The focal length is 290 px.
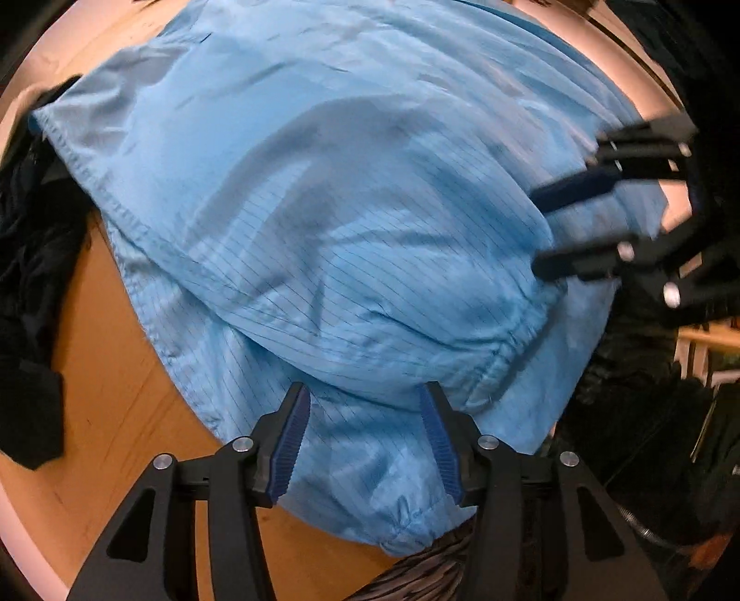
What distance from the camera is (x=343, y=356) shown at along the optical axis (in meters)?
0.131

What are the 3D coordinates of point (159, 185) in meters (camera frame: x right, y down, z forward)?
(-0.151, -0.093, 0.150)

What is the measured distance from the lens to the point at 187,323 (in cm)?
14.1

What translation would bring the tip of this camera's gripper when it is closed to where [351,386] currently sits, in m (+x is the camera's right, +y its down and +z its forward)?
(-0.006, 0.000, 0.000)

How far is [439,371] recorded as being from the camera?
133 millimetres

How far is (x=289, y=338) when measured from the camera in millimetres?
134

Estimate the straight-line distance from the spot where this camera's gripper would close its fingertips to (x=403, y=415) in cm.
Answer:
2.8

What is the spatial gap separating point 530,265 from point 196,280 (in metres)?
0.188

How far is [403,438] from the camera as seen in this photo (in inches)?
5.39

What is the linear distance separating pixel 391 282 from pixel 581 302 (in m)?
0.137

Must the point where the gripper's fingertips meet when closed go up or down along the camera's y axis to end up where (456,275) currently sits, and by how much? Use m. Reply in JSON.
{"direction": "up", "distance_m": 0.053}

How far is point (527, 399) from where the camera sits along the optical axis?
144 millimetres

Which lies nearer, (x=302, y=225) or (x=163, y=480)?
(x=163, y=480)

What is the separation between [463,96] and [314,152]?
12.9 cm

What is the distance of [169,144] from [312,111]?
0.123 metres

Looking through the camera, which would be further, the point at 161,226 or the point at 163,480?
the point at 161,226

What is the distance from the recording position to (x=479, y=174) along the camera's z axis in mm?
134

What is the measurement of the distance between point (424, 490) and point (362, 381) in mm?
69

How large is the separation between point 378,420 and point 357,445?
1.7 cm

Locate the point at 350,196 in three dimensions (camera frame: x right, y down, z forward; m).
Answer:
(-0.008, -0.062, 0.144)

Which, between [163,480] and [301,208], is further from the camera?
[301,208]

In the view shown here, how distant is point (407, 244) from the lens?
139 mm

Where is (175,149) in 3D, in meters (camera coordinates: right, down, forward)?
(-0.148, -0.126, 0.154)

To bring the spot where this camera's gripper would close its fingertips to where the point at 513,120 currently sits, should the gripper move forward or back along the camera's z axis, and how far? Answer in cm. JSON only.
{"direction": "forward", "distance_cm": 3.3}

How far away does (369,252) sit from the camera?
0.138 metres
